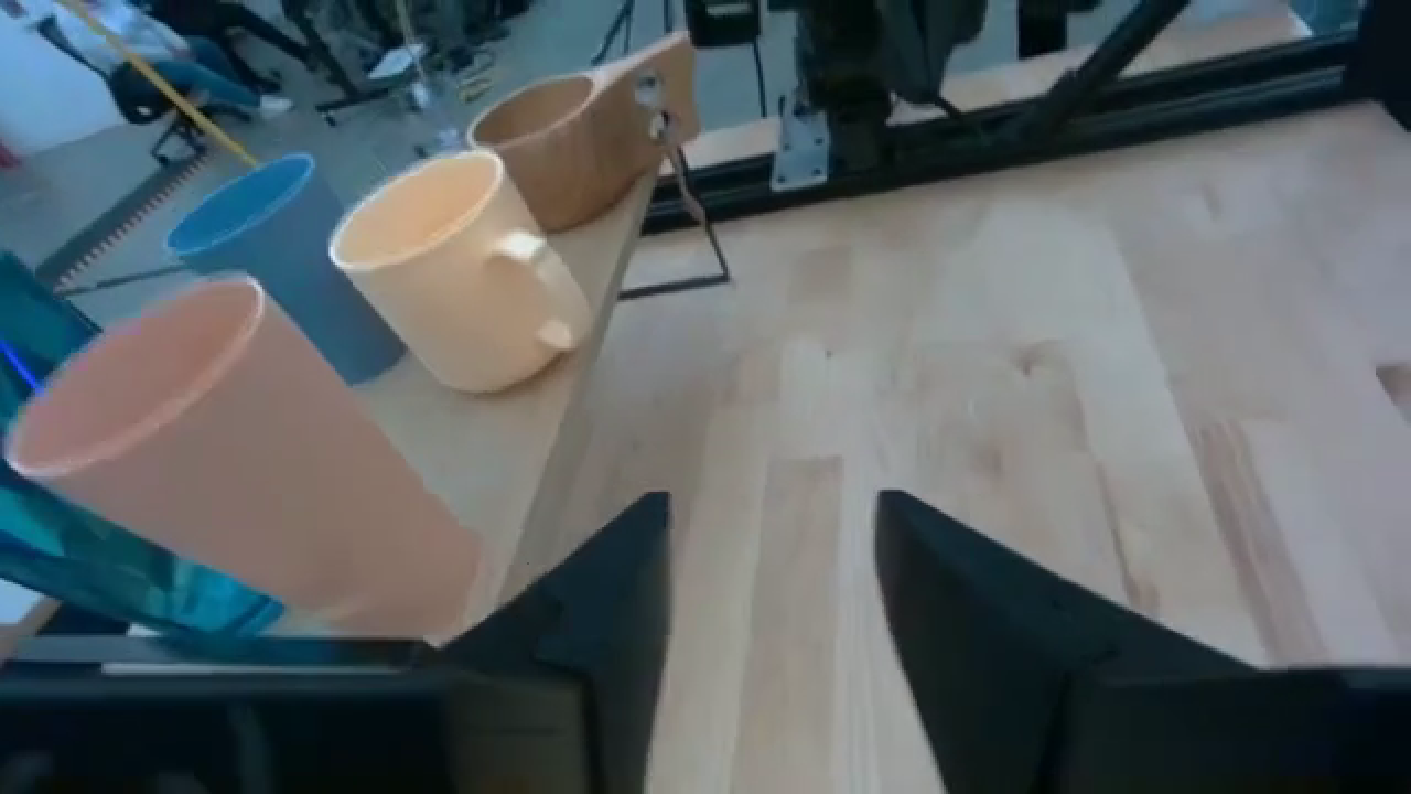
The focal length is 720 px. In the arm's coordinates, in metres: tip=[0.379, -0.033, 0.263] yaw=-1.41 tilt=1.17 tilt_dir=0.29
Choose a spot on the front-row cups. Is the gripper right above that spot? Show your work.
Front-row cups: pixel (453, 265)
Where the gripper would land: below the image
Gap right in the image ≈ -0.135 m
Gap up in the image ≈ 0.187 m
Image right, in the arm's axes = (cos(yaw), sin(yaw)) = (cos(-1.41), sin(-1.41)) = (0.160, -0.987)
Image up, in the arm's axes = (-sin(yaw), cos(yaw)) = (0.987, 0.160)
Move = gap right * image right + gap up * image up = -0.135 * (0.160, -0.987) + 0.187 * (0.987, 0.160) = (0.163, 0.163) m
Target = tip + move = (0.379, -0.033) + (0.163, 0.163) = (0.542, 0.130) m
Distance to move = sqrt(0.163^2 + 0.163^2) = 0.231 m
Lined up (within 0.02 m)? 0.231 >= 0.02, so no
